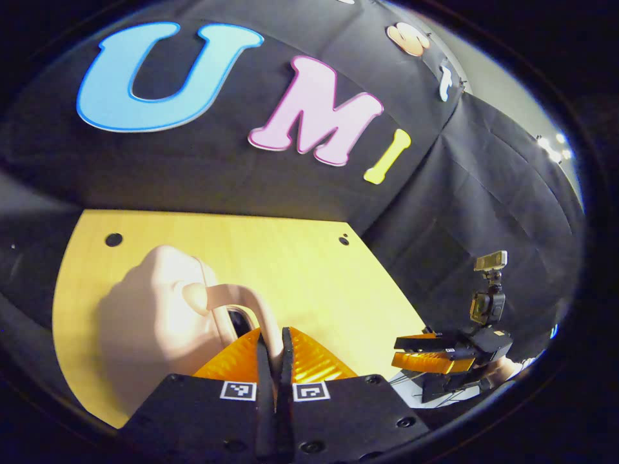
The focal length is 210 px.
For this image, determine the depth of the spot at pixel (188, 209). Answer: Along the camera's viewing axis, the spot at pixel (188, 209) is 49.4 cm out.
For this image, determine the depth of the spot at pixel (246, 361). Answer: Along the camera's viewing axis, the spot at pixel (246, 361) is 8.1 cm out.
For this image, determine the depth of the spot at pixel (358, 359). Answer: Along the camera's viewing axis, the spot at pixel (358, 359) is 38.9 cm out.
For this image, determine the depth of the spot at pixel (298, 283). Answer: Along the camera's viewing axis, the spot at pixel (298, 283) is 50.9 cm out.
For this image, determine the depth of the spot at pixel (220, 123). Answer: Along the camera's viewing axis, the spot at pixel (220, 123) is 36.5 cm out.
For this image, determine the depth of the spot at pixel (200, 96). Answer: Along the camera's viewing axis, the spot at pixel (200, 96) is 28.4 cm out.
